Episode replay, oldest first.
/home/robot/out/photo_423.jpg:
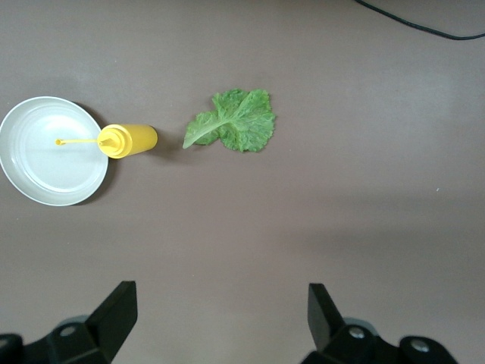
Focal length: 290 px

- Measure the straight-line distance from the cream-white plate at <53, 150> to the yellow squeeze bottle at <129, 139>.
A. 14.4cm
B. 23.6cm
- B.
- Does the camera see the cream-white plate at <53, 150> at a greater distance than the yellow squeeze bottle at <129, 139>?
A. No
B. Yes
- B.
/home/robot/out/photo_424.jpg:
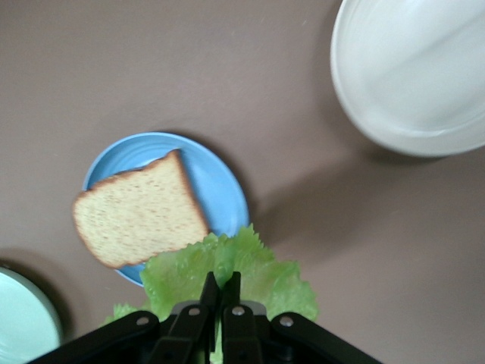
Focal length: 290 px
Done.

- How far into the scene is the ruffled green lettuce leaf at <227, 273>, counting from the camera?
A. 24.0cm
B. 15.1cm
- B.
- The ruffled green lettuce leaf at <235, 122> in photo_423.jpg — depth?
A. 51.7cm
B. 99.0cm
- A.
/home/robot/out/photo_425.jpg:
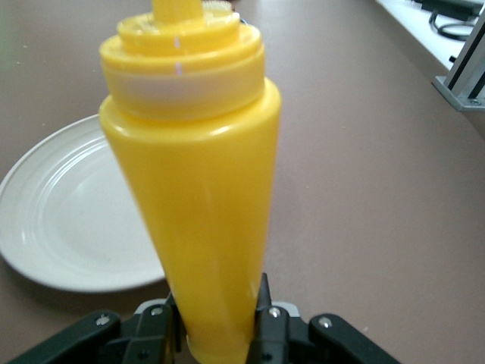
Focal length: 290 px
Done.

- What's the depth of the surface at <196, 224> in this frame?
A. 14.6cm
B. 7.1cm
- B.
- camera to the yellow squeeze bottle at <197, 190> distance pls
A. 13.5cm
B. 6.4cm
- B.
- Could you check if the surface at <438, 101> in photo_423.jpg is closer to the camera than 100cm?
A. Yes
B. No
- A.
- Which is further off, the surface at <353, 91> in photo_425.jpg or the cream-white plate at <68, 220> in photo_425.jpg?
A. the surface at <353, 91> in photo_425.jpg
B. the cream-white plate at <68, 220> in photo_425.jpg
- A.
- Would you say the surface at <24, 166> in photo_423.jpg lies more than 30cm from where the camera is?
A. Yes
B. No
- A.
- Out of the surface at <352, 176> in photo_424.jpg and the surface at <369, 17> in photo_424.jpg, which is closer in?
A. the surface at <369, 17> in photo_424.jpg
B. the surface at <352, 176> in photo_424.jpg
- A.
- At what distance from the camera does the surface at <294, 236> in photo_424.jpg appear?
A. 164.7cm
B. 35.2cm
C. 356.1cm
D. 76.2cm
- B.
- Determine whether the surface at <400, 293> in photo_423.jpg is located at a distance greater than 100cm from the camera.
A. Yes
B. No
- B.
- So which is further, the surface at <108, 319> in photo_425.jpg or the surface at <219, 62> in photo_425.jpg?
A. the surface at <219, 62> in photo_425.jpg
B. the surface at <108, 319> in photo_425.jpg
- B.
